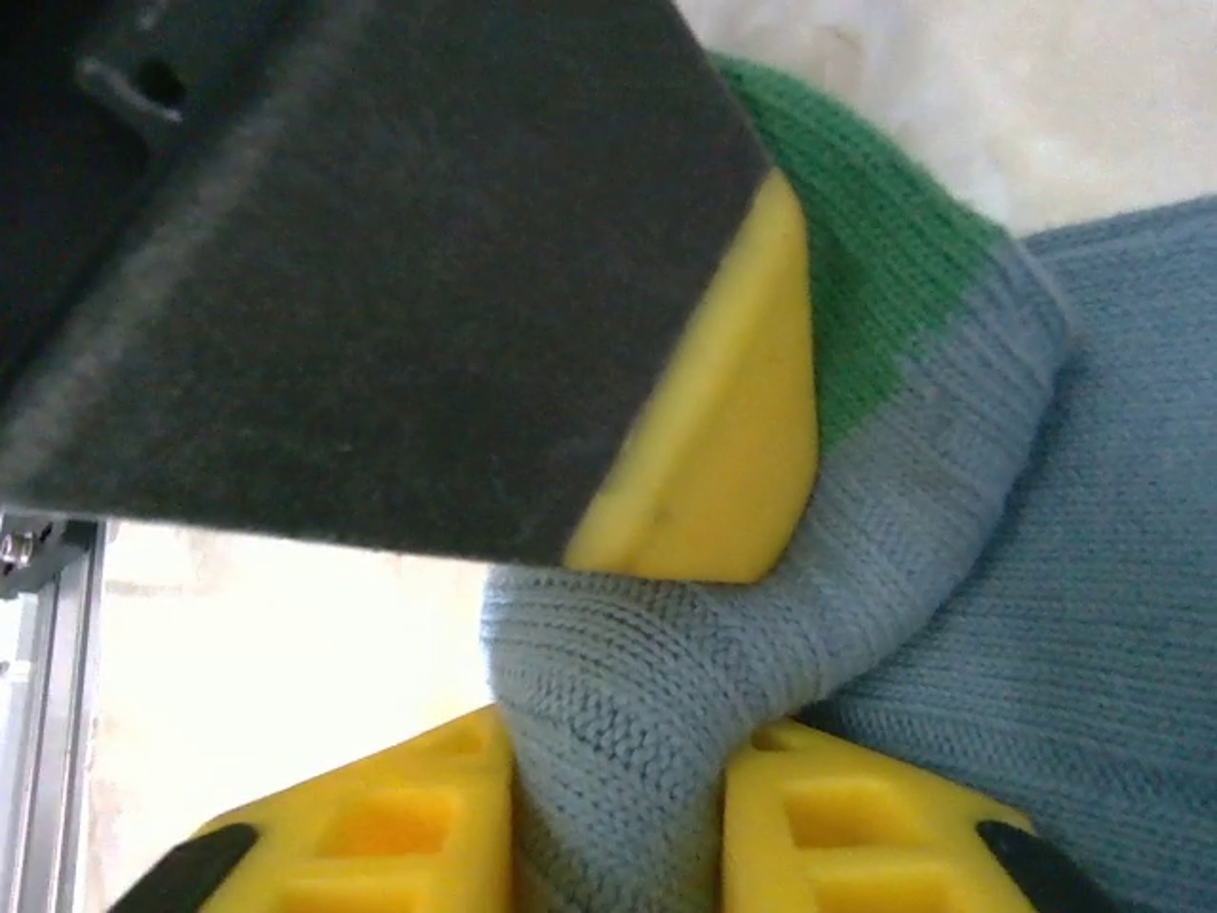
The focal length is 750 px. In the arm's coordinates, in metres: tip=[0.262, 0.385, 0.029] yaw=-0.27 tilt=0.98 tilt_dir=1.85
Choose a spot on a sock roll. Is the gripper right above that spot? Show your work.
Sock roll: at (628, 666)
Where the gripper would land: (694, 744)
Error right in the picture ≈ 0.018 m, after correcting for the viewing angle (in raw pixels, the point is left of the landing spot)
Error up in the picture ≈ 0.008 m
Picture right, in the arm's axes = (cos(yaw), sin(yaw)) = (cos(-0.27), sin(-0.27)) = (0.964, -0.267)
Picture up, in the arm's axes = (-sin(yaw), cos(yaw)) = (0.267, 0.964)
Move = error right * picture right + error up * picture up = 0.018 * (0.964, -0.267) + 0.008 * (0.267, 0.964) = (0.019, 0.003) m
Target = tip + move = (0.262, 0.385) + (0.019, 0.003) = (0.281, 0.388) m
Distance to move = sqrt(0.019^2 + 0.003^2) = 0.019 m
Lined up (within 0.02 m)? 0.019 < 0.02, so yes
